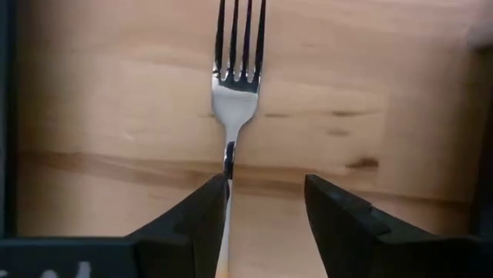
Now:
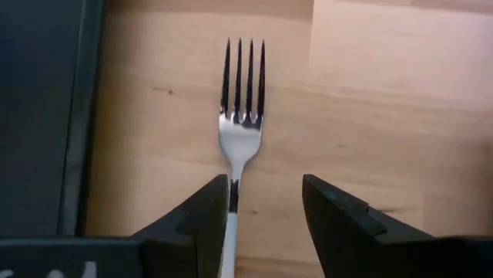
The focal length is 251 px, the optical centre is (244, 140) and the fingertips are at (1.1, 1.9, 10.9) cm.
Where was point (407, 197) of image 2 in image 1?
[371, 101]
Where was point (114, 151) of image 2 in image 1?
[42, 53]
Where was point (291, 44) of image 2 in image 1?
out of view
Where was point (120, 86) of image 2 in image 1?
out of view
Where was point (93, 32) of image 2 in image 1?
out of view
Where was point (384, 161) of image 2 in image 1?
[349, 61]
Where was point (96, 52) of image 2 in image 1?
out of view
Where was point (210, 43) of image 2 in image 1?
out of view
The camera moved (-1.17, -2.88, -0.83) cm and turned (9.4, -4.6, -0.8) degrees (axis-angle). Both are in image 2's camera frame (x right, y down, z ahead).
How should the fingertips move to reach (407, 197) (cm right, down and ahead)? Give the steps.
Match in image 1: (371, 101)
Lens distortion: small
With the camera's turn undone = (371, 101) rotated by (-9.4, 4.6, 0.8) degrees = (396, 144)
Disparity in y = 144 - 197 = -53 px
Pixels from centre = 144 - 140 = 4 px
Depth = (focal length × move down - pixels from centre × move ahead) / disparity = (251 × (-2.88) - 4 × (-0.83)) / (-53) = (-722.88 - (-3.32)) / (-53) = -719.56 / (-53) = 13.6 cm
Right of the camera ≈ 9.0 cm
Down from the camera ≈ 3.1 cm
Offset = (right, down, depth) - fingertips = (9.0, 3.1, 13.6) - (1.1, 1.9, 10.9) = (7.9, 1.2, 2.7) cm
If I closed now, would that point be between the fingertips? no
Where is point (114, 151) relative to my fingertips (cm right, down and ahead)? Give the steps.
Match in image 1: (42, 53)
Lens distortion: small
With the camera's turn undone = (42, 53) rotated by (-9.4, 4.6, 0.8) degrees = (81, 98)
Disparity in y = 98 - 151 = -53 px
Pixels from centre = 98 - 140 = -42 px
Depth = (focal length × move down - pixels from centre × move ahead) / disparity = (251 × (-2.88) - (-42) × (-0.83)) / (-53) = (-722.88 - 34.86) / (-53) = -757.74 / (-53) = 14.3 cm
Right of the camera = (x - centre x) × depth / focal length = (114 - 244) × 14.3 / 251 = -7.4 cm
Down from the camera = (y - centre y) × depth / focal length = (151 - 140) × 14.3 / 251 = 0.6 cm
Offset = (right, down, depth) - fingertips = (-7.4, 0.6, 14.3) - (1.1, 1.9, 10.9) = (-8.5, -1.3, 3.4) cm
If I closed now, would that point be between the fingertips? no
